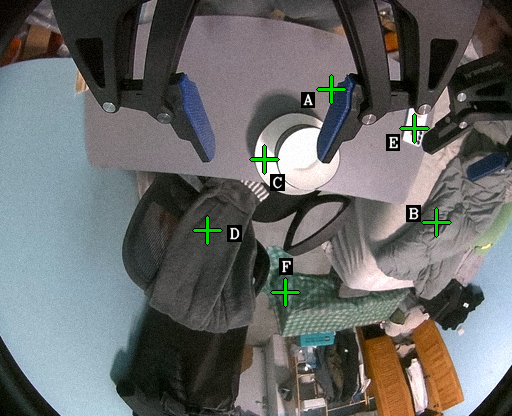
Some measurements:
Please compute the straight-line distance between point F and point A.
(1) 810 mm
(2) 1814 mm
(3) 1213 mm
3

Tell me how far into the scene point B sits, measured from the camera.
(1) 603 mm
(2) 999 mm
1

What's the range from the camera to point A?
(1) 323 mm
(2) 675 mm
1

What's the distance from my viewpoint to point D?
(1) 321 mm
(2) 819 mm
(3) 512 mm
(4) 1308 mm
3

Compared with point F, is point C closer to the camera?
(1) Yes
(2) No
1

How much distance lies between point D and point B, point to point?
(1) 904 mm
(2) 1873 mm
1

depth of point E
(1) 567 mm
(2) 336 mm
2

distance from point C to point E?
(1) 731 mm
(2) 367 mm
2

